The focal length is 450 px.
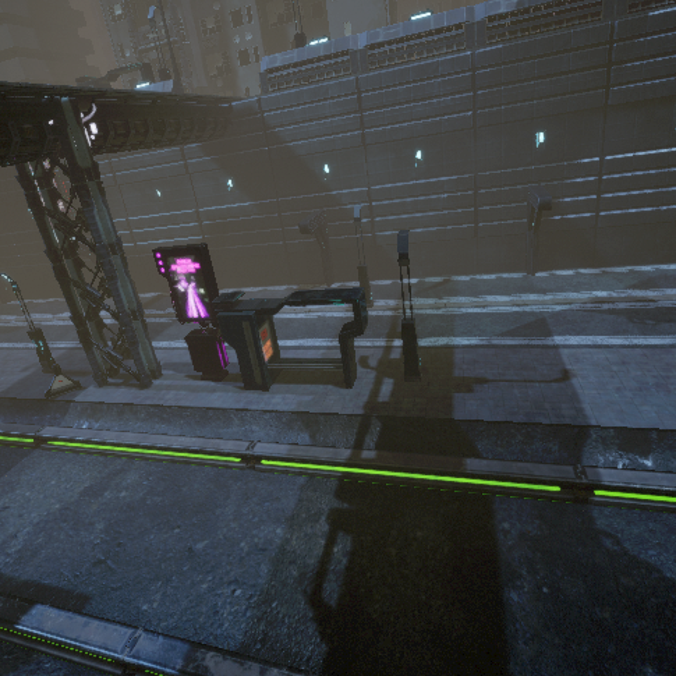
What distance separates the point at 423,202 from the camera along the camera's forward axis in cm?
2632

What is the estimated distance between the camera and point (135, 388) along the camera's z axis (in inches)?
781

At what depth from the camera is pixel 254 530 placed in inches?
523

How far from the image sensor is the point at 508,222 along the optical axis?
2584cm

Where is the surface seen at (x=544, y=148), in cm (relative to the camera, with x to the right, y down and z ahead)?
(1072, -1004, 2400)

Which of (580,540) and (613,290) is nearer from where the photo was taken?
(580,540)

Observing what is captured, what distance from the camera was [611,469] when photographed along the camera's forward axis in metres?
13.1

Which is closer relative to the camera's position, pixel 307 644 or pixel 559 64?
pixel 307 644

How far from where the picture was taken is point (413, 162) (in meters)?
25.6

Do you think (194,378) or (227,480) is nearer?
(227,480)

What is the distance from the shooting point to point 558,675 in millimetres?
9409

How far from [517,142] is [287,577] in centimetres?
2334

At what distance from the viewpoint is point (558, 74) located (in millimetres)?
22435

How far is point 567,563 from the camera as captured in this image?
11491 mm

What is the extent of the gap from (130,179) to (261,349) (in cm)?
2051

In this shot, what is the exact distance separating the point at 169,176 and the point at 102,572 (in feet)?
81.3

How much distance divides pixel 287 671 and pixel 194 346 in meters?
12.7

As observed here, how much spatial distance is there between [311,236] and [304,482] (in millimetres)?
18007

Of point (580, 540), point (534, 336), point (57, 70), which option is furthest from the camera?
point (57, 70)

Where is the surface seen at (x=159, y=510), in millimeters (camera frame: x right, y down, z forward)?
(-5862, 5590, 14354)

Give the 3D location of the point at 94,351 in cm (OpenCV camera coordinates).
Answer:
(-1134, 61, 1977)

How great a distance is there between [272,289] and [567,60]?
20484 millimetres

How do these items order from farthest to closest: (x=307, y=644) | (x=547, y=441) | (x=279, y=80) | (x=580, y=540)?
(x=279, y=80) → (x=547, y=441) → (x=580, y=540) → (x=307, y=644)
